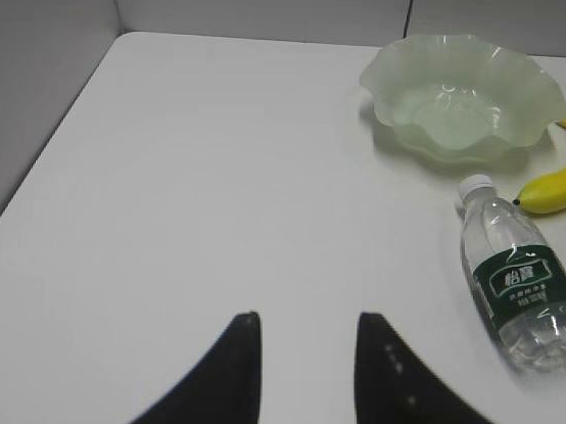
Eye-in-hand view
Query: Should the hand be moved left or right to match up with the banana at pixel [558, 191]?
Result: The banana at pixel [558, 191]? right.
Query: Tell the distance of the fingers tips to the bottle at pixel [539, 319]. (in centimeters) No need to be exact.
Result: 29 cm from the fingertips.
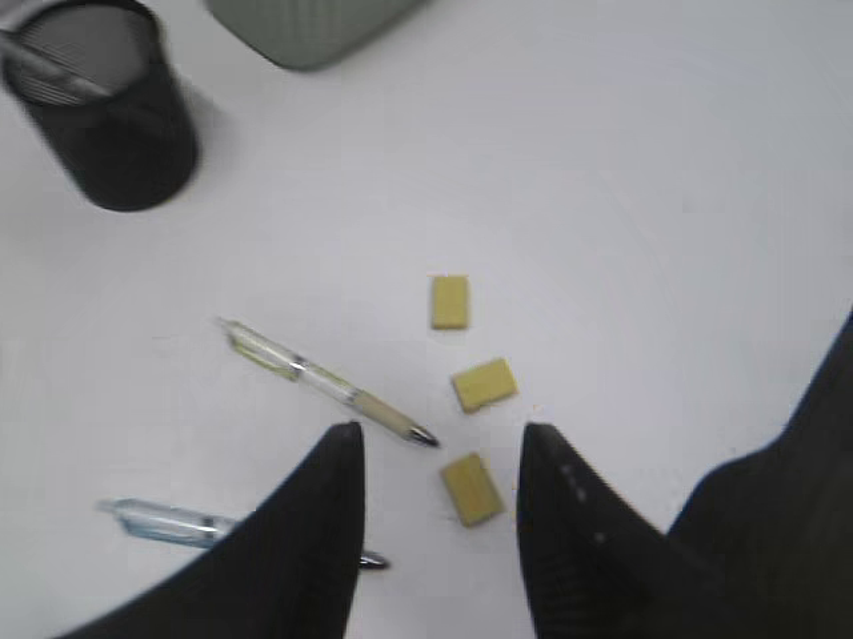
Query: Should the hand be moved left or right to match up with the yellow eraser at pixel [467, 478]?
Result: The yellow eraser at pixel [467, 478]? right.
Query: Tell the distance of the fingers tips to the pen holder at pixel [123, 140]. (in centimeters) No need to be exact.
Result: 31 cm from the fingertips.
